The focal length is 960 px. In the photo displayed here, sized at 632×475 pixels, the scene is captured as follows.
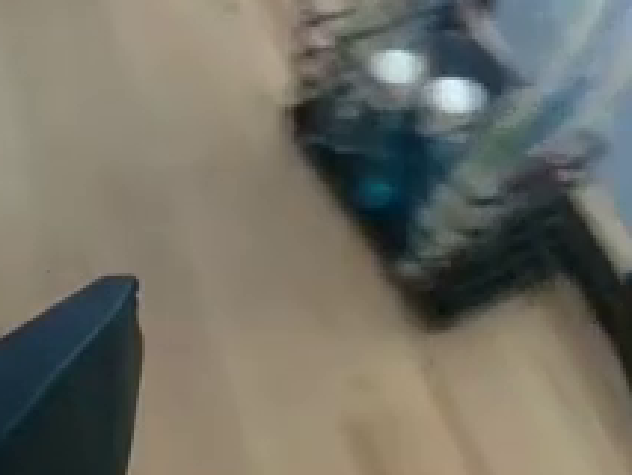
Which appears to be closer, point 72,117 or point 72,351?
point 72,351

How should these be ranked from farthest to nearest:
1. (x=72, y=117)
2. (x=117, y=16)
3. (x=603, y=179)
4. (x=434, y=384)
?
(x=603, y=179) → (x=117, y=16) → (x=72, y=117) → (x=434, y=384)

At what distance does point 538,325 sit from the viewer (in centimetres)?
49.0

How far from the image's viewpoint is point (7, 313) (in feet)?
1.529

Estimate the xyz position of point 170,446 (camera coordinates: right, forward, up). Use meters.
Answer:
(-0.065, 0.436, -0.091)

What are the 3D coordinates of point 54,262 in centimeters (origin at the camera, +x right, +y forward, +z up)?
(-13.1, 48.5, -1.2)

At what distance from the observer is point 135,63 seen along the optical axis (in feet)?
1.876

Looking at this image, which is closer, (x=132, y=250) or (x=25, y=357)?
(x=25, y=357)

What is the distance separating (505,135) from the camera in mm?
405

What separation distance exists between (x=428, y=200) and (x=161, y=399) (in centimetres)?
15.3

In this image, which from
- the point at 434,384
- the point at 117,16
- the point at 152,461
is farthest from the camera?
the point at 117,16

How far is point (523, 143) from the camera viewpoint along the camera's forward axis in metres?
0.405

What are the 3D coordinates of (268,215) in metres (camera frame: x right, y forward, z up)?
(-0.026, 0.515, 0.013)

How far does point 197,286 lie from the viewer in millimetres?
485

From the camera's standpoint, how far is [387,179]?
482mm

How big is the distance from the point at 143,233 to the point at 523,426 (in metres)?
0.211

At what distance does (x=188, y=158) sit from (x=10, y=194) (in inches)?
3.82

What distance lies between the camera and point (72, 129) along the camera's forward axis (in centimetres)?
53.7

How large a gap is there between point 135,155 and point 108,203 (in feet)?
0.114

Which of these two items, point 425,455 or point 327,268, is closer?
point 425,455

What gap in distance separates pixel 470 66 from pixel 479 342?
13.6 cm

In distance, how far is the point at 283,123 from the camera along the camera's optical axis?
0.555m

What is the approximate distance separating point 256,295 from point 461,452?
12.4cm
